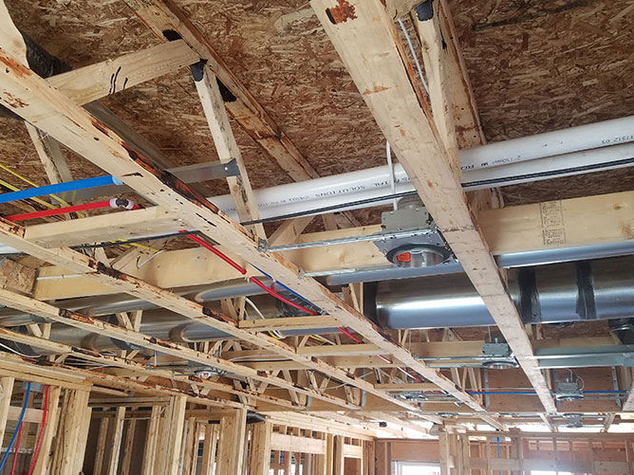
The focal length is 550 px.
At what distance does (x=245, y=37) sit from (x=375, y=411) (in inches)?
207

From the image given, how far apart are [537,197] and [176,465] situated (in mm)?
4598

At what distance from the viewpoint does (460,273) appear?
2.76 meters

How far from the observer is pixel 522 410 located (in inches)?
215

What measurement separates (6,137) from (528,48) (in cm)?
197

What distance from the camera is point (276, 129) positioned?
2.10 meters

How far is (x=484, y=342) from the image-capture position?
11.0 feet

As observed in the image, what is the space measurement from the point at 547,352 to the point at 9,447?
14.3 ft

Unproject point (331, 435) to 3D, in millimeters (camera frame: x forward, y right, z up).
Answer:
(8536, 229, -3059)

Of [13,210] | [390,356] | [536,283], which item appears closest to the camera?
[536,283]

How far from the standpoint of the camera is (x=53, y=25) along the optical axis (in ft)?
5.38

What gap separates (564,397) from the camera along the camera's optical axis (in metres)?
4.48

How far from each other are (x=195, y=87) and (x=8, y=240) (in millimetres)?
802

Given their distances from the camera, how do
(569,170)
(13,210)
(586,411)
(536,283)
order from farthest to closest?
(586,411), (13,210), (536,283), (569,170)

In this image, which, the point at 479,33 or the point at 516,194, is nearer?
the point at 479,33

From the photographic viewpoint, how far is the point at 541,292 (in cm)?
245

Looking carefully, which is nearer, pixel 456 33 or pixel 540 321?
pixel 456 33

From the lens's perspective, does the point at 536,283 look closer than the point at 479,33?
No

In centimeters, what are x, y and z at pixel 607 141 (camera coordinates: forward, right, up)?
(147, 78, 26)

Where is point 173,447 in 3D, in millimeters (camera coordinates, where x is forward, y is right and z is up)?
(5581, -1440, -2113)

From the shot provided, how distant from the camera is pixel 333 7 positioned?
2.84 feet

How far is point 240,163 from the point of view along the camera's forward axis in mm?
1710

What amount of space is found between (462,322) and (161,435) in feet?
13.4
